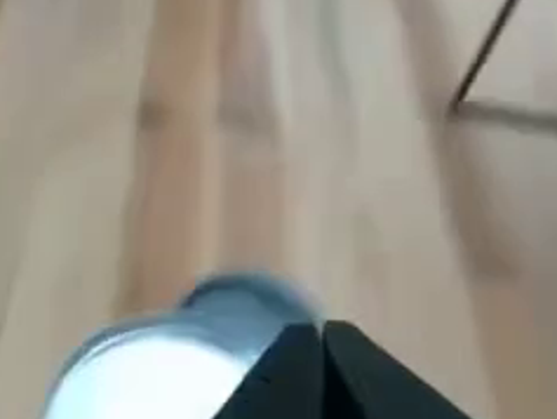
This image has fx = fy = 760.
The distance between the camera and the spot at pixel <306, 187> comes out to 422 millimetres.
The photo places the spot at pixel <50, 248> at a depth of 350 millimetres.
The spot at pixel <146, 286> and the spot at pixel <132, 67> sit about 163 millimetres from each other.
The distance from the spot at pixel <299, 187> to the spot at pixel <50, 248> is 140 millimetres.
